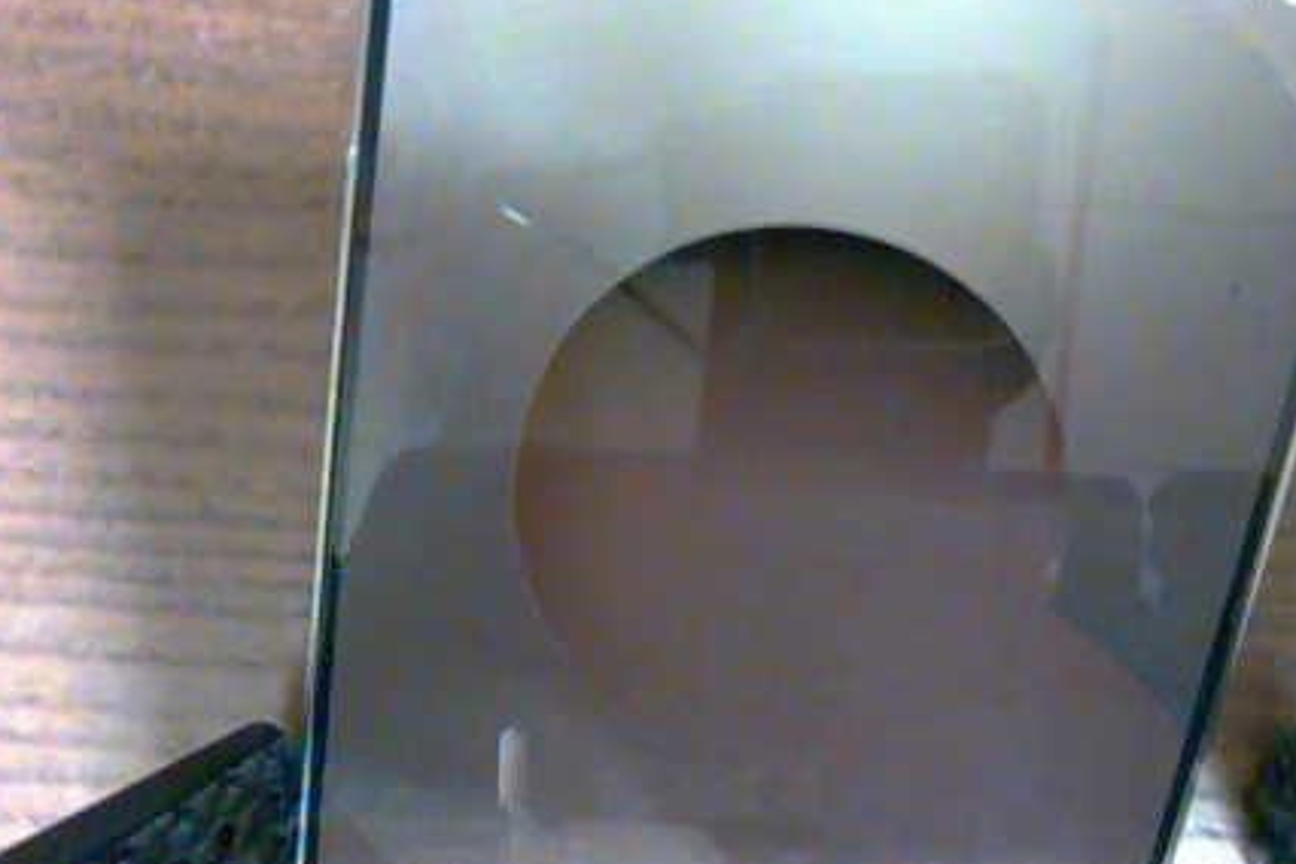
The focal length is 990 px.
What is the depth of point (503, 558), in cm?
9.0
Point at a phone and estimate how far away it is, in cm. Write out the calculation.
Pixel: (865, 174)
Edge pixels: (332, 407), (1289, 468)
Span in pixels = sqrt((1289 - 332)^2 + (468 - 407)^2) = 959 px
Actual span ≈ 8.6 cm
Depth = focal length * actual span / span in pixels = 990 * 8.6 / 959 = 8.9 cm
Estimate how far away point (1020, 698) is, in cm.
9.3
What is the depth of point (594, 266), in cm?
8.4
